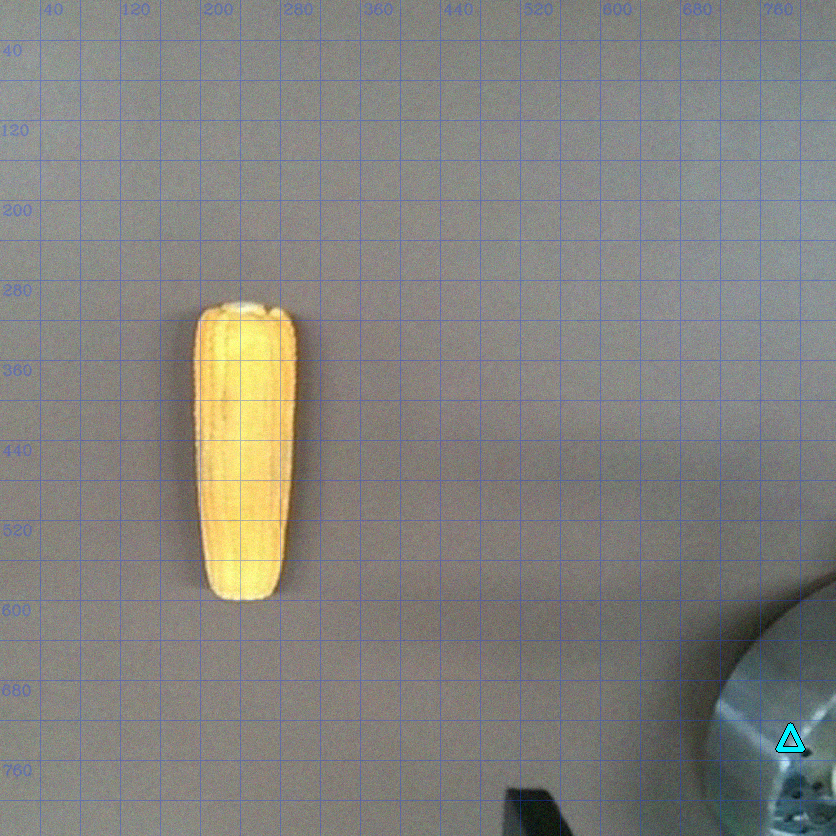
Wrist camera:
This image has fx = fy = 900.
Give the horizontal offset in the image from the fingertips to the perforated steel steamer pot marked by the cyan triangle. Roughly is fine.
Lining my fingers up with the perforated steel steamer pot marked by the cyan triangle takes a sideways move of 10 inches to the right.

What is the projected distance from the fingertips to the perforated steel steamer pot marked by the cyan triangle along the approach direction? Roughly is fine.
Along the gripper's pointing direction, the perforated steel steamer pot marked by the cyan triangle lies ahead of the fingertips by 11 inches.

